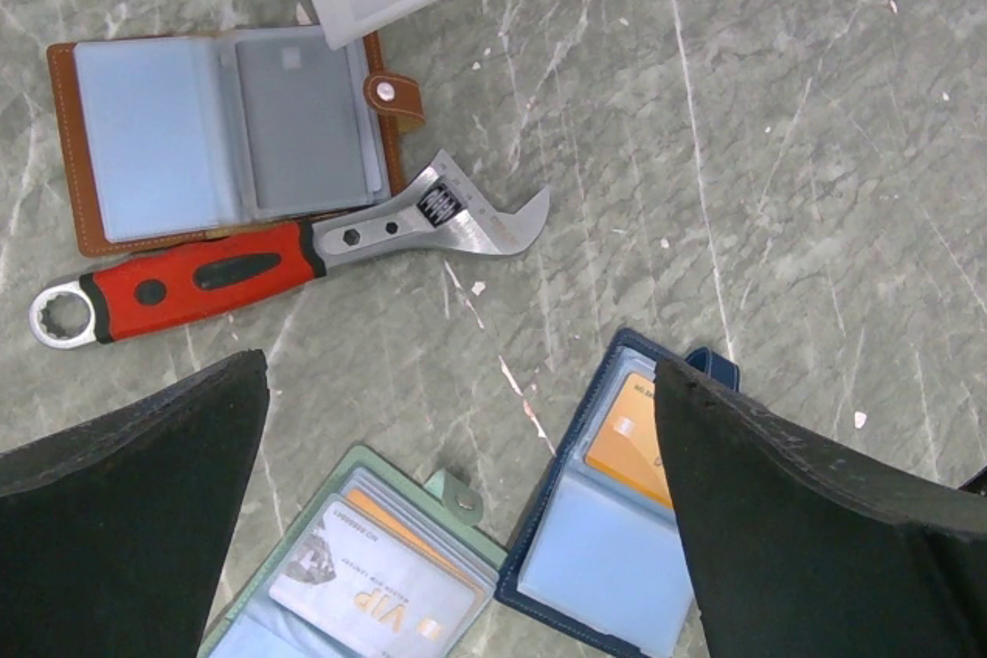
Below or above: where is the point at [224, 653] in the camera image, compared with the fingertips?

Below

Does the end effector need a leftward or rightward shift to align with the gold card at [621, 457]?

Right

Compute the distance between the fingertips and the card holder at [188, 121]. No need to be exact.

24 cm

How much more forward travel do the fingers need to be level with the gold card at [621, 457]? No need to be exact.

7 cm

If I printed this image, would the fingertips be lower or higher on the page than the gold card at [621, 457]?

Higher

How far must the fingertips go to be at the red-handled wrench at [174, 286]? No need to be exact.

22 cm

